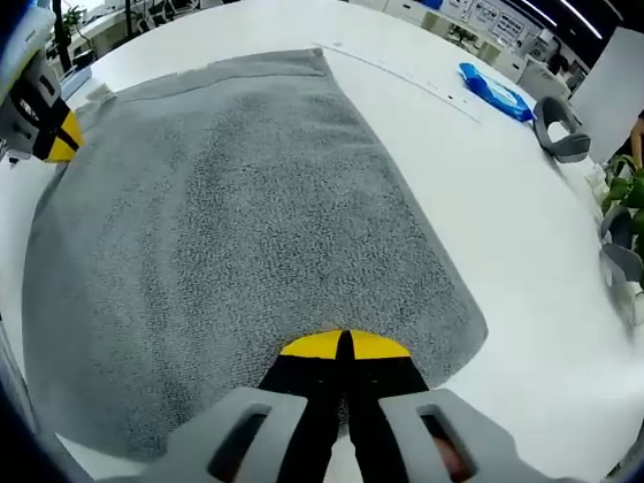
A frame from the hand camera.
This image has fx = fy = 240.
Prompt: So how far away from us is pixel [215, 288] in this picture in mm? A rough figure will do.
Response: 118 millimeters

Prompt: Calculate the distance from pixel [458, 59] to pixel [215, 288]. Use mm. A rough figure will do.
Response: 722 millimeters

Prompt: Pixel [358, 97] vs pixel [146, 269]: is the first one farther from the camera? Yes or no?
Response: Yes

